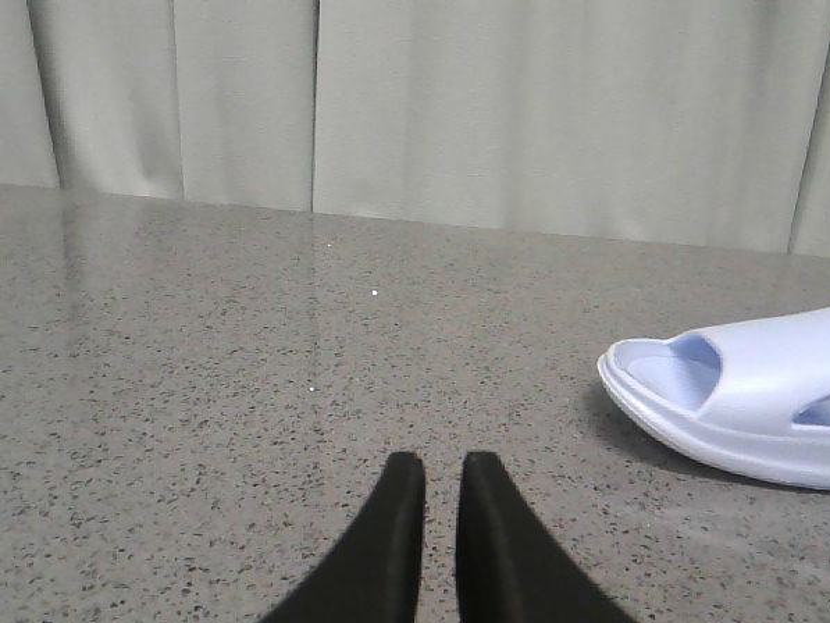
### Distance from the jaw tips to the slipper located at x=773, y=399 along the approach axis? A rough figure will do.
about 6 in

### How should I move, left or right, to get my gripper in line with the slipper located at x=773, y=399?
right

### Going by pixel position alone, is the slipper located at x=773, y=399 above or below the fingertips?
above

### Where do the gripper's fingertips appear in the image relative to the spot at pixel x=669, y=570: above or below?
above

